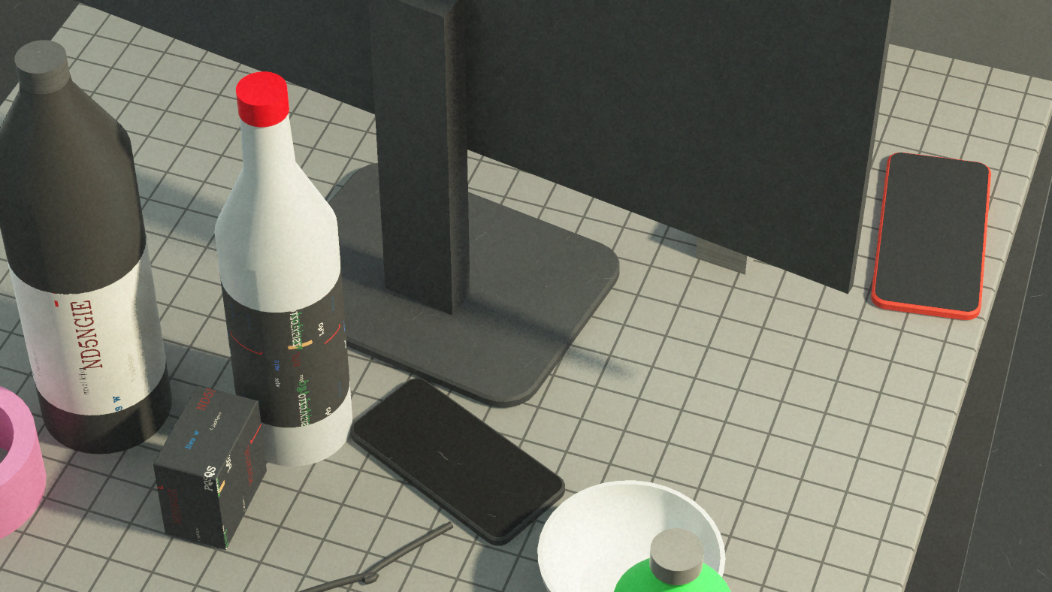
Please estimate how far the phone at (457, 461) lies from the box at (210, 467).
0.18 m
Does the box at (210, 467) lie beyond 3 m of the camera? True or false?
false
Camera distance of the spot at pixel (246, 455)?
1.52 m
what depth is the spot at pixel (295, 404) at
1.53 m
Give an estimate of the distance between the monitor at (577, 113) and the spot at pixel (523, 359).
0.21 m
For this image, determine the depth of the monitor at (577, 113).
1.50 m
Depth to the spot at pixel (669, 499), please.
1.51 m
